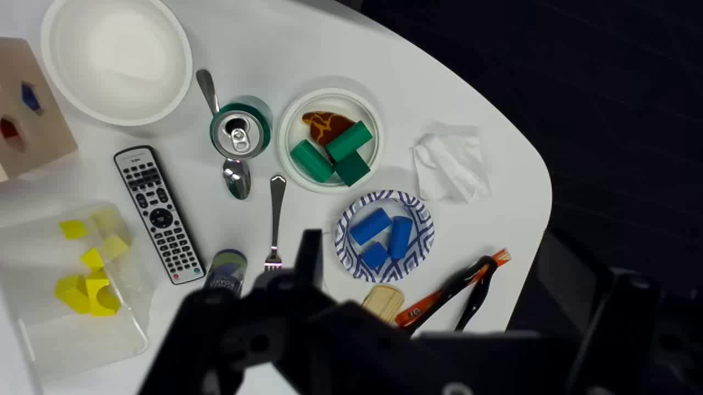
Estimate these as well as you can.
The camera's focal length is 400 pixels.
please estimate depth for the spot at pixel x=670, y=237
around 176.2 cm
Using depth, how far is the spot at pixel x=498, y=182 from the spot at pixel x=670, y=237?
around 160.5 cm
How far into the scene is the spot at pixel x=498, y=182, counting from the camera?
around 65.6 cm
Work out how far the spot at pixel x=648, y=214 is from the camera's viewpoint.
around 170.4 cm
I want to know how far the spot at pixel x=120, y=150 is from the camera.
around 54.2 cm
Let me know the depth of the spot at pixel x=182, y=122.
around 54.4 cm
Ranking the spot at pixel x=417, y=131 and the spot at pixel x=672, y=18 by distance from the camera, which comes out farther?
the spot at pixel x=672, y=18
